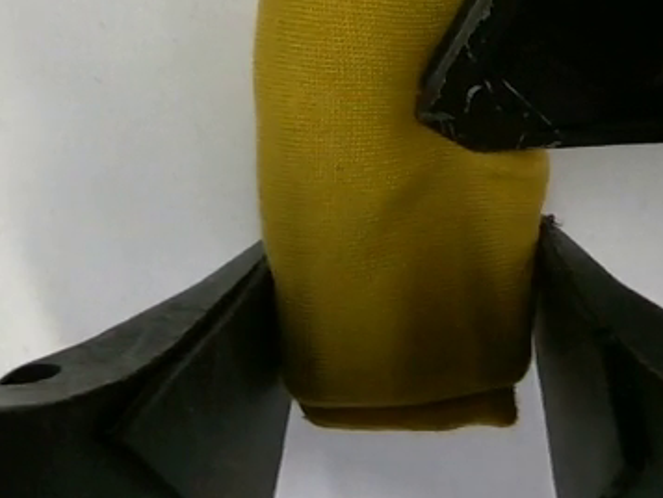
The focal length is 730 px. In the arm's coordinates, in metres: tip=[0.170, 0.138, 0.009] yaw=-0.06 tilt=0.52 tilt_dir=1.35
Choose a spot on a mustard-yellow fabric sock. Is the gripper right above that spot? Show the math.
Mustard-yellow fabric sock: at (400, 233)
Spot straight below the gripper: (416, 235)
Error right in the image ≈ -0.003 m
Error up in the image ≈ 0.019 m
Image right, in the arm's axes = (cos(yaw), sin(yaw)) = (cos(-0.06), sin(-0.06)) = (0.998, -0.060)
Image up, in the arm's axes = (-sin(yaw), cos(yaw)) = (0.060, 0.998)
Move = error right × image right + error up × image up = -0.003 × (0.998, -0.060) + 0.019 × (0.060, 0.998) = (-0.002, 0.019) m
New position = tip + move = (0.170, 0.138) + (-0.002, 0.019) = (0.168, 0.157) m
Distance to move = √((-0.002)² + 0.019²) = 0.019 m
Lined up (within 0.02 m)? 0.019 < 0.02, so yes
